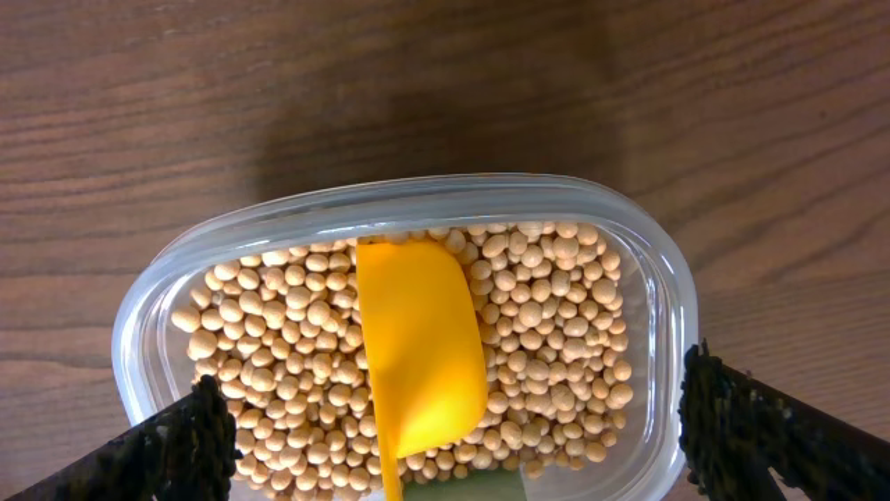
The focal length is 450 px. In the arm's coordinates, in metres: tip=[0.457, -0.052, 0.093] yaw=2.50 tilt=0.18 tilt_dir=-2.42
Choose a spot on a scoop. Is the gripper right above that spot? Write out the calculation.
Scoop: at (419, 315)
Spot straight below the gripper: (436, 336)
Error right in the image ~ -0.005 m
Error up in the image ~ 0.006 m
Image right, in the arm's axes = (cos(yaw), sin(yaw)) = (cos(2.50), sin(2.50)) = (-0.801, 0.598)
Image up, in the arm's axes = (-sin(yaw), cos(yaw)) = (-0.598, -0.801)
Move = error right * image right + error up * image up = -0.005 * (-0.801, 0.598) + 0.006 * (-0.598, -0.801) = (0.000, -0.008) m
New position = tip + move = (0.457, -0.052) + (0.000, -0.008) = (0.457, -0.060) m
Length of the move = sqrt(0.000**2 + (-0.008)**2) = 0.008 m
Lined up (within 0.02 m)? 0.008 < 0.02, so yes
